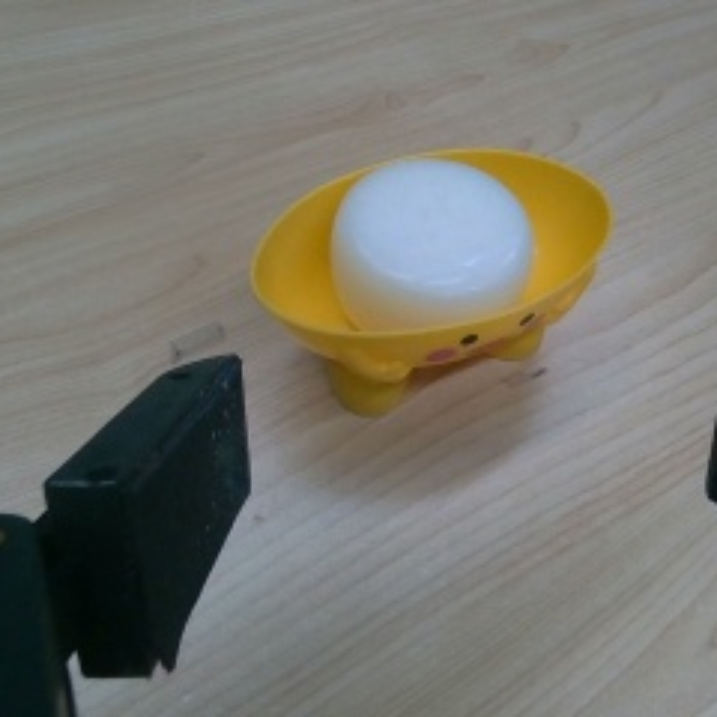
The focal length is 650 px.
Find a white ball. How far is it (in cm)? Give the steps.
Pixel: (431, 231)
Edges: (333, 244), (530, 244)
Apparent size = 530 − 333 = 197 px
Real size ≈ 6.1 cm
Distance = focal length × real size / apparent size = 650 × 6.1 / 197 = 20.1 cm
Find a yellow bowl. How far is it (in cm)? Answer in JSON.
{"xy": [374, 357], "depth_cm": 19.7}
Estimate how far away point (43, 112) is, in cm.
31.1
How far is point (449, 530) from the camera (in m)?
0.21
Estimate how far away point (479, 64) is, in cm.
37.1
